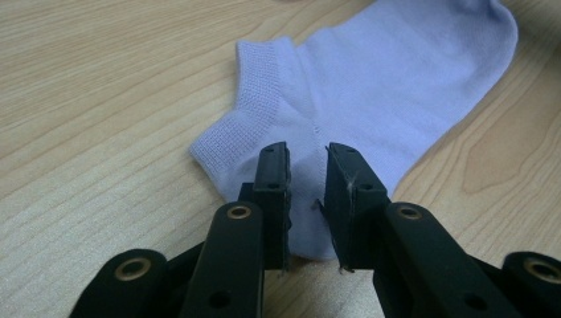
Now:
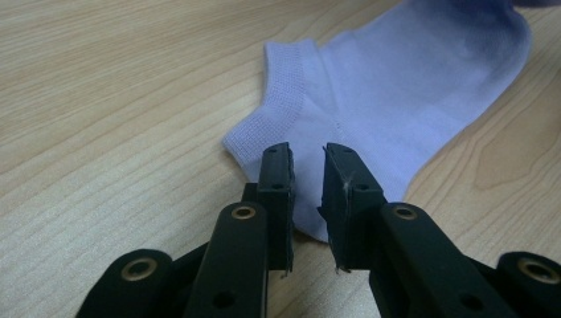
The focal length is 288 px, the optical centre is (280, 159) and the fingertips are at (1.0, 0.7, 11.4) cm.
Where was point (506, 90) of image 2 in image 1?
[492, 88]
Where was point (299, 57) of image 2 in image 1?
[274, 57]
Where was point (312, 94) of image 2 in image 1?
[289, 97]
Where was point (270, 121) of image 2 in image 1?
[242, 126]
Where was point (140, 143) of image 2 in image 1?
[98, 155]
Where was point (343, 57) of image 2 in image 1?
[321, 56]
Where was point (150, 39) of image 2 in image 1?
[112, 39]
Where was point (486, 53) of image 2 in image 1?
[471, 49]
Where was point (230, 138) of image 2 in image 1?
[197, 146]
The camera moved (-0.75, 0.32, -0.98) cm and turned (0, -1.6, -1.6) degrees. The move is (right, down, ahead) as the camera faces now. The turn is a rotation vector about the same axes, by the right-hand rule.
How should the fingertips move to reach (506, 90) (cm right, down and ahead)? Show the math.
In image 1: (492, 88)
Lens distortion: small
Corrected for the turn = (492, 88) rotated by (0, 1.6, 1.6) degrees = (507, 93)
Parallax in y = 93 - 90 = 3 px, too small to triangulate
Depth by eye ≈ 16.5 cm
Right of the camera ≈ 13.1 cm
Down from the camera ≈ -4.0 cm
From the fingertips = (right, down, depth) - fingertips = (13.1, -4.0, 16.5) - (1.0, 0.7, 11.4) = (12.1, -4.7, 5.1) cm
Between the fingers? no
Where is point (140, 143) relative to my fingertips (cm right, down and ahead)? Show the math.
In image 1: (98, 155)
Lens distortion: small
Corrected for the turn = (98, 155) rotated by (0, 1.6, 1.6) degrees = (109, 150)
Parallax in x = 109 - 140 = -31 px
Pixels from centre = 109 - 280 = -171 px
Depth = (focal length × move right - pixels from centre × move ahead) / parallax = (288 × (-0.75) - (-171) × (-0.98)) / (-31) = (-216 - 167.58) / (-31) = -383.58 / (-31) = 12.4 cm
Right of the camera = (x - centre x) × depth / focal length = (140 - 280) × 12.4 / 288 = -6.0 cm
Down from the camera = (y - centre y) × depth / focal length = (143 - 159) × 12.4 / 288 = -0.7 cm
From the fingertips = (right, down, depth) - fingertips = (-6.0, -0.7, 12.4) - (1.0, 0.7, 11.4) = (-7.0, -1.4, 1.0) cm
Between the fingers? no
